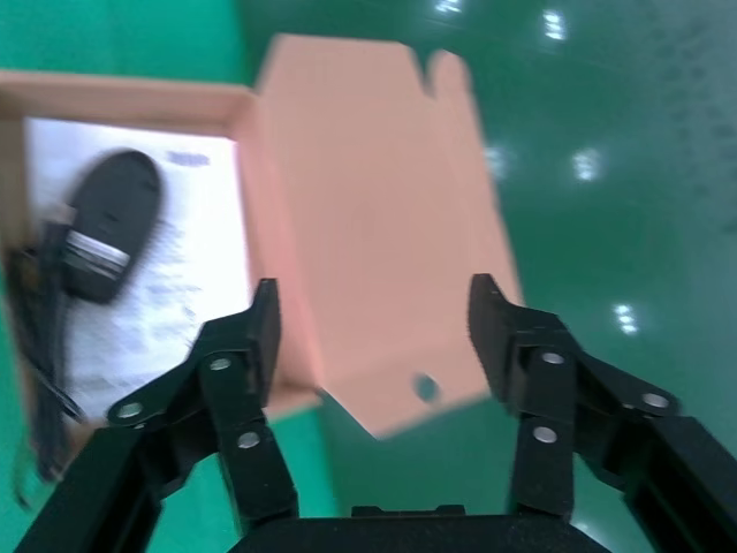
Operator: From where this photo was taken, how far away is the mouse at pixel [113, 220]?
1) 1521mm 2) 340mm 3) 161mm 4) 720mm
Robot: 2
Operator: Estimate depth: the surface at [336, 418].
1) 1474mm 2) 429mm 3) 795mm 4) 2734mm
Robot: 2
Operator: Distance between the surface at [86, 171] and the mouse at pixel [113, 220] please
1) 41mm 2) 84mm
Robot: 1
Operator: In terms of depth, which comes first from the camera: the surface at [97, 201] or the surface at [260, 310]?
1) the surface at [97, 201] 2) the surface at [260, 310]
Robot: 2
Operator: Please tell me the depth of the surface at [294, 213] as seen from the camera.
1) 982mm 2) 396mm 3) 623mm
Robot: 2
